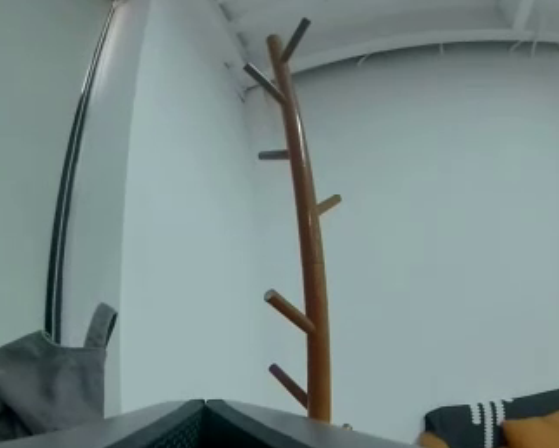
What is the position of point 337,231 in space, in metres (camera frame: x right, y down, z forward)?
(0.305, 0.038, 1.405)

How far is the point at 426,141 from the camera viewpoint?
4.628 ft

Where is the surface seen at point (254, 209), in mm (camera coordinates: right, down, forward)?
(-138, -84, 1478)

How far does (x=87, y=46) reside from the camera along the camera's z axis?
0.715 meters

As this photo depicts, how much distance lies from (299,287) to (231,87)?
1217 mm

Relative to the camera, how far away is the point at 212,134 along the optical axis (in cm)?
109.0

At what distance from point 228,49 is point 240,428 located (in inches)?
67.63

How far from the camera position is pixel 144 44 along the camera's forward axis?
2.275 ft

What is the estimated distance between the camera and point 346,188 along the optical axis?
1.457m

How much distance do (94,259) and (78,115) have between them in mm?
497

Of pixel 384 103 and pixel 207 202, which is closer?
pixel 207 202

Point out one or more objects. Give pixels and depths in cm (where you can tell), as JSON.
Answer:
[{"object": "rack", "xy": [308, 245], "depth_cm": 37.2}, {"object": "cap", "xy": [39, 379]}]

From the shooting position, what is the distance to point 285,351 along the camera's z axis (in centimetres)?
126.0

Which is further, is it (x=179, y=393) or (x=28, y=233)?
(x=179, y=393)

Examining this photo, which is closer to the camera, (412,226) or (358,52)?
(412,226)

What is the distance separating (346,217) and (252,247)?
51.5 centimetres

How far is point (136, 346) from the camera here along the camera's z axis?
0.464 metres

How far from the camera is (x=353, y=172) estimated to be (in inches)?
57.89
